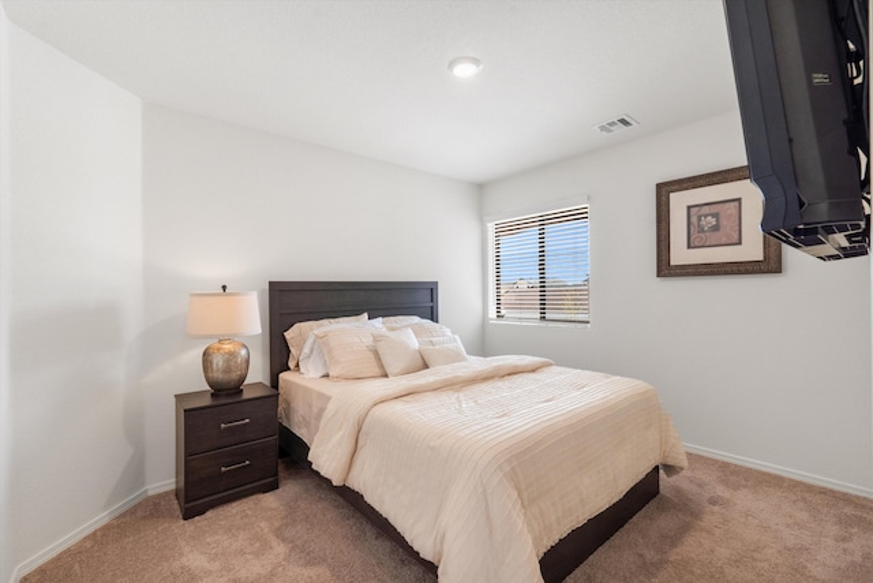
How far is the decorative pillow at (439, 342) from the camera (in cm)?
311.0
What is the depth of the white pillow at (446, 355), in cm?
291.0
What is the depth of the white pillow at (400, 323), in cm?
351.0
